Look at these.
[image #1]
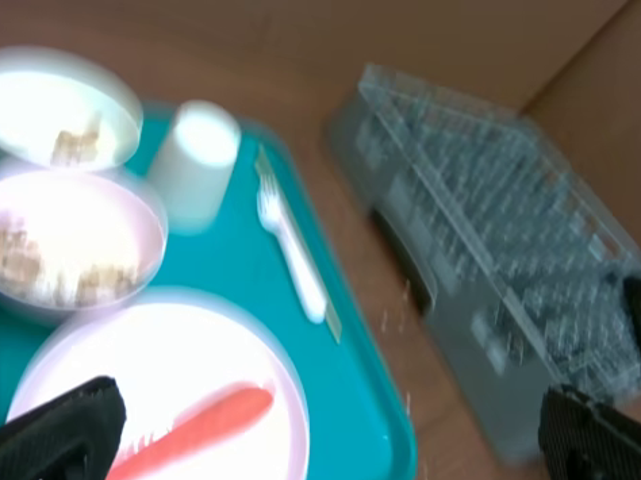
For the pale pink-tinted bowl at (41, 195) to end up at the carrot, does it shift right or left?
Right.
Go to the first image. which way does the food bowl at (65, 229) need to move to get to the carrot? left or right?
Right.
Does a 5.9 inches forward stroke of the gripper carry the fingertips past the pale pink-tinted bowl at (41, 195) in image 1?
No.
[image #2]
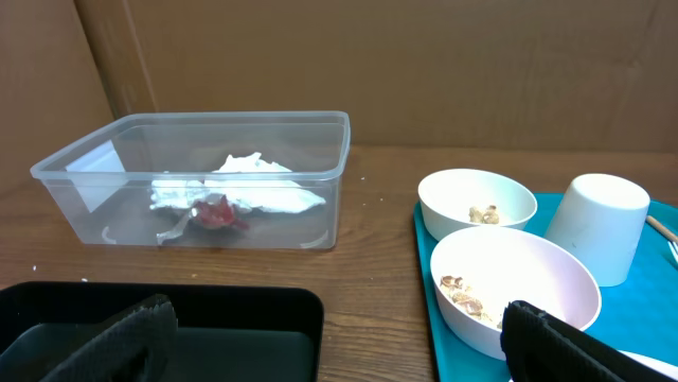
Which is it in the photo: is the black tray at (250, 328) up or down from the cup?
Down.
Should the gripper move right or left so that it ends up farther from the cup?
Left.
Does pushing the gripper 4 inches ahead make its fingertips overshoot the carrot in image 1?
No.
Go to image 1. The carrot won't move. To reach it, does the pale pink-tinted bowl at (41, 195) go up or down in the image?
Down.
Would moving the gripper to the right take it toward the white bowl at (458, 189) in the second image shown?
Yes.
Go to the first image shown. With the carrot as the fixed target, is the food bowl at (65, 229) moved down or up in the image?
Down.
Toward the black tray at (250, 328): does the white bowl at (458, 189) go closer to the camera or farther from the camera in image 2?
Closer.
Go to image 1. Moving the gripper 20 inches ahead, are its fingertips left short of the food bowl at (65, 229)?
No.
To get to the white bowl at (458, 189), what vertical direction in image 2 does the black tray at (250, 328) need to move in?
Up.
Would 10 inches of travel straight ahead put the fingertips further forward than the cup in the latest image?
Yes.
